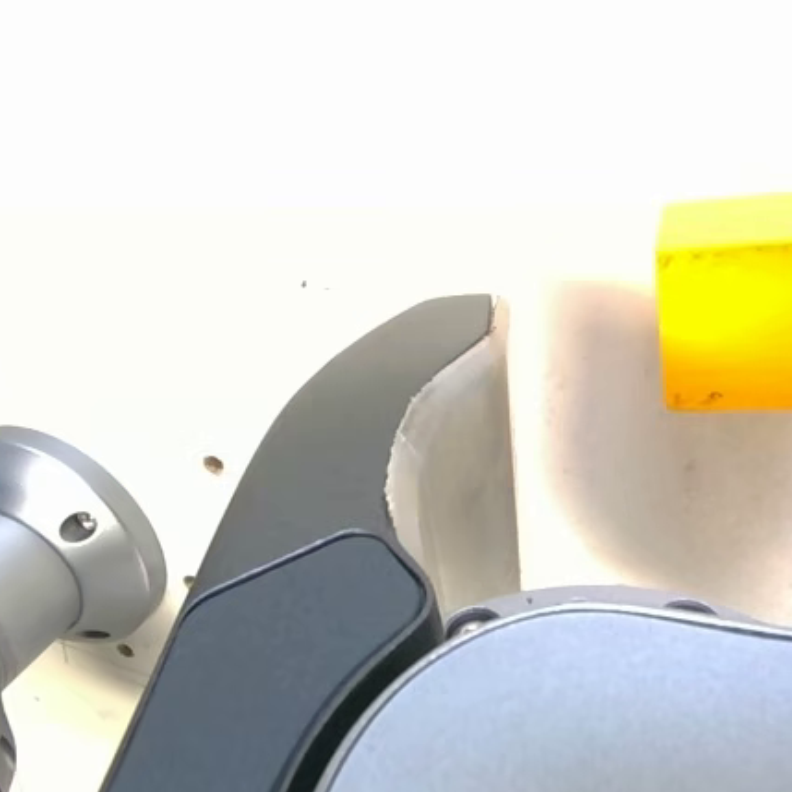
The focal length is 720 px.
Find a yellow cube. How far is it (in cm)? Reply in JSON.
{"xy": [757, 301], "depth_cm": 15.0}
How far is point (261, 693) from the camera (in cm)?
6.1
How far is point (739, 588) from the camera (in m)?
0.232
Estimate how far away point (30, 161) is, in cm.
22.9
